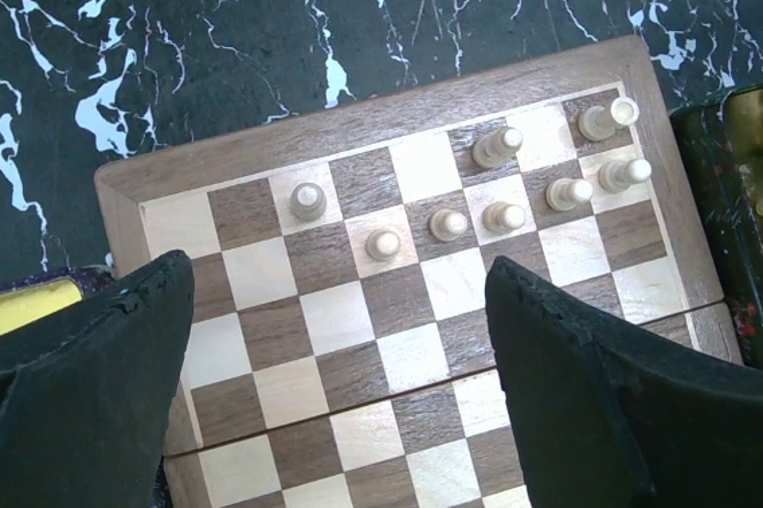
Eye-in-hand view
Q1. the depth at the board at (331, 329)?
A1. 0.281 m.

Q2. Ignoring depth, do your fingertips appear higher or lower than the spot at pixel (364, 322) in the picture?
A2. Higher.

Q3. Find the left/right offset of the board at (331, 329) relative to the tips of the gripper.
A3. Left: 0.005 m.

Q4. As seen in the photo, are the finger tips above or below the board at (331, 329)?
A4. Above.

